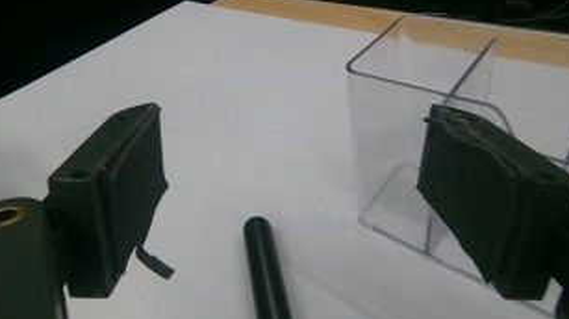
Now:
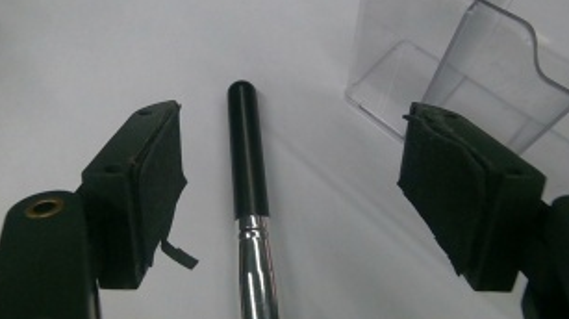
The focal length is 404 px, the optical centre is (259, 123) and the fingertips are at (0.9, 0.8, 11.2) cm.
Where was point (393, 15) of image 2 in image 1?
[387, 143]
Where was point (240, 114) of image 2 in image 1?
[256, 246]
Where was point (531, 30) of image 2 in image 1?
[498, 112]
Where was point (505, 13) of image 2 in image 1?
[474, 102]
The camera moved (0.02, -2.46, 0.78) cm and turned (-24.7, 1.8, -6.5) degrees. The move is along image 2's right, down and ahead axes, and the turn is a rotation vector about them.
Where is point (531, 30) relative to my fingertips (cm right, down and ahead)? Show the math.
Same point in image 1: (498, 112)
Lens distortion: small
Without the rotation = (498, 112) rotated by (24.7, -1.8, 6.5) degrees = (513, -43)
Shift in y = -43 - 30 = -73 px
Pixels from centre = -43 - 123 = -166 px
Depth = (focal length · move down - pixels from centre · move ahead) / shift = (404 · (-2.46) - (-166) · 0.78) / (-73) = (-993.84 - (-129.48)) / (-73) = -864.36 / (-73) = 11.8 cm
Right of the camera = (x - centre x) · depth / focal length = (531 - 259) · 11.8 / 404 = 7.9 cm
Down from the camera = (y - centre y) · depth / focal length = (30 - 123) · 11.8 / 404 = -2.7 cm
From the fingertips = (right, down, depth) - fingertips = (7.9, -2.7, 11.8) - (0.9, 0.8, 11.2) = (7.0, -3.5, 0.6) cm
Between the fingers? no
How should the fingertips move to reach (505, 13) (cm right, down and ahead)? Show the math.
Same point in image 1: (474, 102)
Lens distortion: small
Without the rotation = (474, 102) rotated by (24.7, -1.8, 6.5) degrees = (492, -58)
Shift in y = -58 - 13 = -71 px
Pixels from centre = -58 - 123 = -181 px
Depth = (focal length · move down - pixels from centre · move ahead) / shift = (404 · (-2.46) - (-181) · 0.78) / (-71) = (-993.84 - (-141.18)) / (-71) = -852.66 / (-71) = 12.0 cm
Right of the camera = (x - centre x) · depth / focal length = (505 - 259) · 12.0 / 404 = 7.3 cm
Down from the camera = (y - centre y) · depth / focal length = (13 - 123) · 12.0 / 404 = -3.3 cm
From the fingertips = (right, down, depth) - fingertips = (7.3, -3.3, 12.0) - (0.9, 0.8, 11.2) = (6.4, -4.1, 0.8) cm
Between the fingers? no
